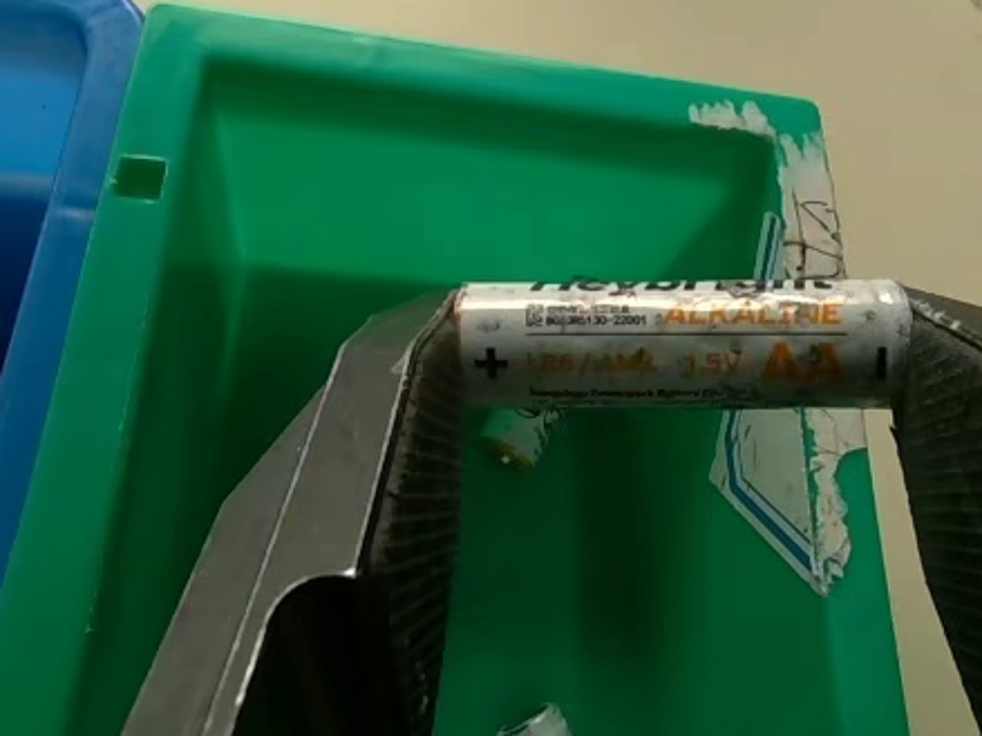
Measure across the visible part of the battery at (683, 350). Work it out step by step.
True span ≈ 1.3 cm
Edges: (683, 282), (683, 403)
Span in pixels = 403 - 282 = 121 px
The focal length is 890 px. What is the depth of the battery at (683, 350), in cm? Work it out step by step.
Depth = focal length × true span / span in pixels = 890 × 1.3 / 121 = 9.6 cm
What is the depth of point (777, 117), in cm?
16.4
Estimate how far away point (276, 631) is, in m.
0.06
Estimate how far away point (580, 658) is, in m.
0.18
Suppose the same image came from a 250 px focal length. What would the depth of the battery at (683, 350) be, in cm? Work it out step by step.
Depth = focal length × true span / span in pixels = 250 × 1.3 / 121 = 2.7 cm
